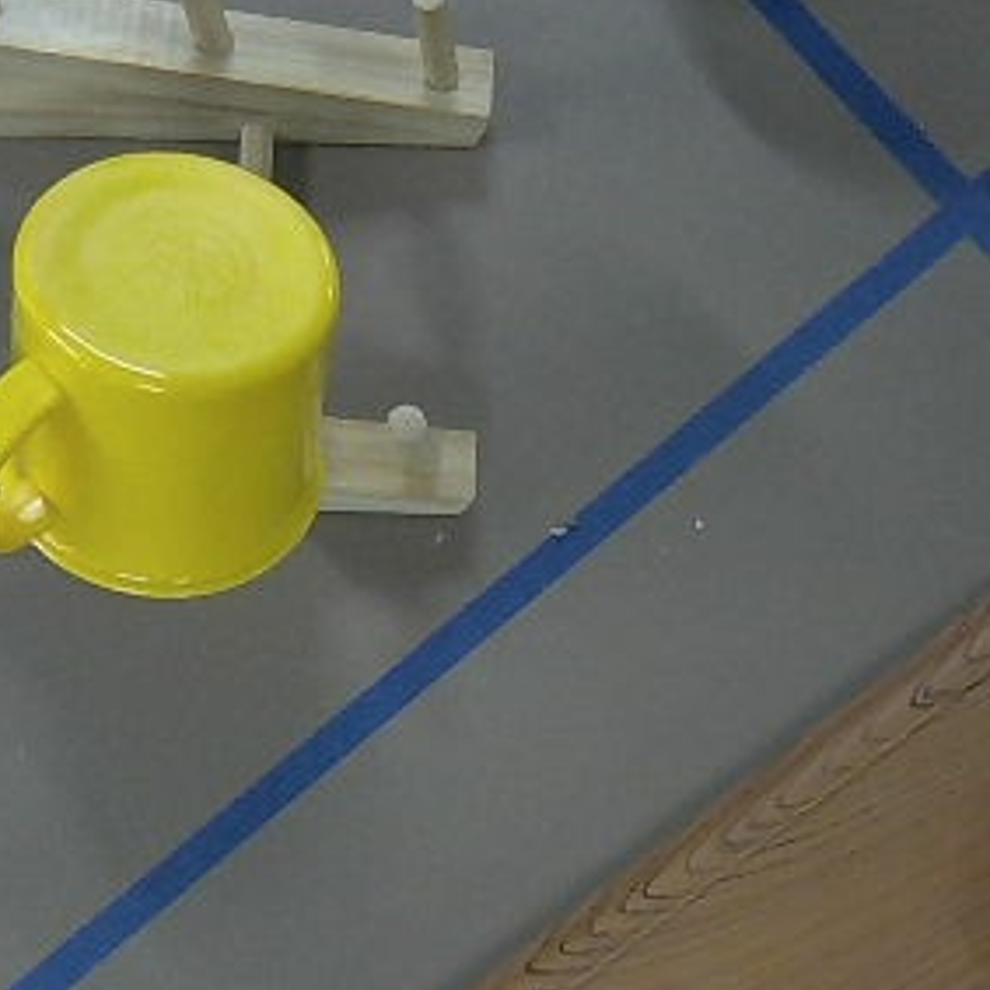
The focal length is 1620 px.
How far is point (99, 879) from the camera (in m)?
0.418
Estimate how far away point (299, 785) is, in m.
0.417
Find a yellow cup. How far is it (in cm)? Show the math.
Location: (145, 442)
Endpoints: (98, 583), (226, 165)
Size in pixels = sqrt((226 - 98)**2 + (583 - 165)**2) = 437 px
Real size ~ 9.5 cm
Distance from the camera = focal length * real size / size in pixels = 1620 * 9.5 / 437 = 35.2 cm
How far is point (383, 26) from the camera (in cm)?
43.9
